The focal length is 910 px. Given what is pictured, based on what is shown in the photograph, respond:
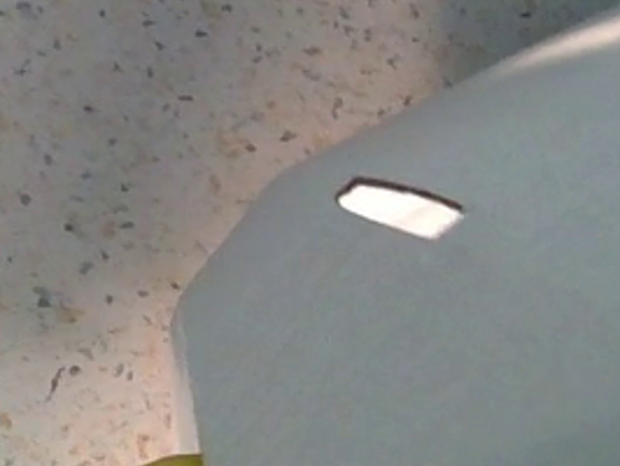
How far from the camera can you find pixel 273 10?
0.204 meters

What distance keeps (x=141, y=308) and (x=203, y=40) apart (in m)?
0.060

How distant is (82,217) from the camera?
0.188m

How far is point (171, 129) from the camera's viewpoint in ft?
0.640

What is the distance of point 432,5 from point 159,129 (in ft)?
0.236

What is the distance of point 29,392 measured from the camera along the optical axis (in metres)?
0.182

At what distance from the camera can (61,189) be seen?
0.614ft

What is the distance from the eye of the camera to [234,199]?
0.198 m

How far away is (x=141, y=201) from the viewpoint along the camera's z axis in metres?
0.192

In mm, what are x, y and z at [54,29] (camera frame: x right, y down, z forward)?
(-55, -44, 189)

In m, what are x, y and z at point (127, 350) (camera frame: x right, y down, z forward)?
(-0.038, 0.025, 0.189)

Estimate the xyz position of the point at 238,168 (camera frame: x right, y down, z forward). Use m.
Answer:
(-0.016, -0.014, 0.199)

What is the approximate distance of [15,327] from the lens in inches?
7.18

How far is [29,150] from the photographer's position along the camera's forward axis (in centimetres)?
18.6
